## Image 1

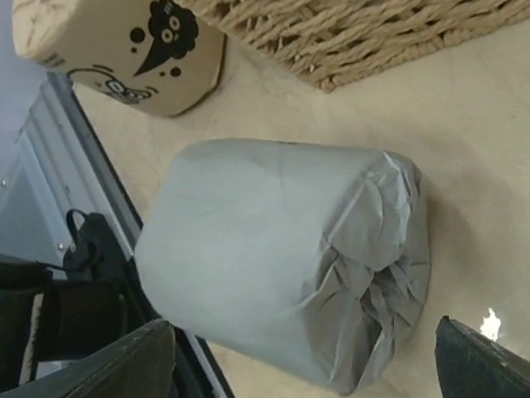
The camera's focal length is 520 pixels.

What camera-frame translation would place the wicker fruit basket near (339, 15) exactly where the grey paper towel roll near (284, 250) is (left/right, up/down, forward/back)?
2.3 cm to the left / 11.0 cm down / 4.0 cm back

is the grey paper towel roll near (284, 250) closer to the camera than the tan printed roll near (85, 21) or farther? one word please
Closer

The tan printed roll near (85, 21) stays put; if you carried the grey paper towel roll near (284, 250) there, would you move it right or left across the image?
Left

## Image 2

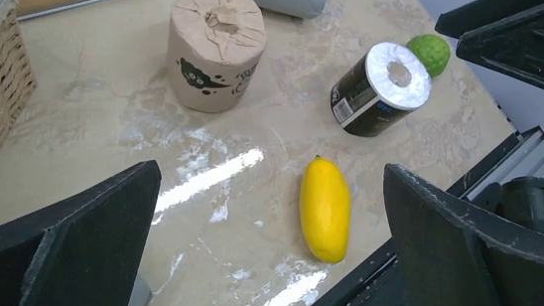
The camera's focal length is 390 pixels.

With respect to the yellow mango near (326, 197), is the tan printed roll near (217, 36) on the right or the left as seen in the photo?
Left

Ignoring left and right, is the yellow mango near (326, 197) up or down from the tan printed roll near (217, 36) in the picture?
Down

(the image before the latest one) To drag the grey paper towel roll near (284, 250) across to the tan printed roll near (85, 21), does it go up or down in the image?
Up

